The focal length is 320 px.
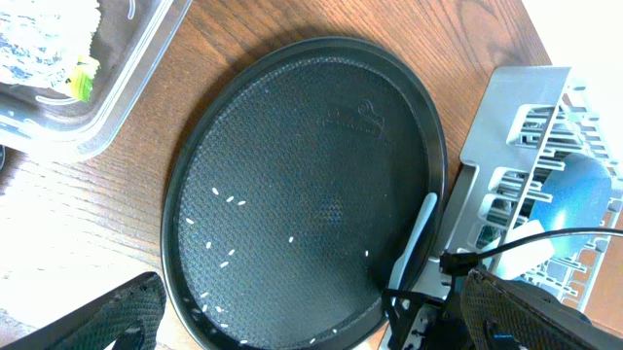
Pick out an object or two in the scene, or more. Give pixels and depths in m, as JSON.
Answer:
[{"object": "white spoon", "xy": [421, 220], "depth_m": 0.432}]

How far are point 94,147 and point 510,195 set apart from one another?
1.470 feet

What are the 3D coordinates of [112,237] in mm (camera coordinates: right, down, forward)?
(-154, 48, 240)

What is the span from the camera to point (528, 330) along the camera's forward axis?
0.221 feet

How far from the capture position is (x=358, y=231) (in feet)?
1.253

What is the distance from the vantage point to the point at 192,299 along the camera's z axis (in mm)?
278

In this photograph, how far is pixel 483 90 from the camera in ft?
1.585

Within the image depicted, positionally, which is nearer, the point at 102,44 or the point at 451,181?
the point at 102,44

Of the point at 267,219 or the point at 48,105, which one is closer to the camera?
the point at 48,105

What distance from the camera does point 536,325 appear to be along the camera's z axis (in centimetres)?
6.5

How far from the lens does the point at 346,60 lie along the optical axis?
321 millimetres

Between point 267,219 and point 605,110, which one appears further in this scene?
point 605,110

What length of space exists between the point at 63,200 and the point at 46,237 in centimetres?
2.8

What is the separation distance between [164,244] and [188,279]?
0.043 metres

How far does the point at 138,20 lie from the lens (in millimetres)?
219

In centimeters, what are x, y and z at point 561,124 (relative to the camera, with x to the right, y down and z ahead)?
(39.9, -8.2, 50.4)

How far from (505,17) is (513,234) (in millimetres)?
329

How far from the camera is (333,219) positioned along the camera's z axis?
1.168 ft
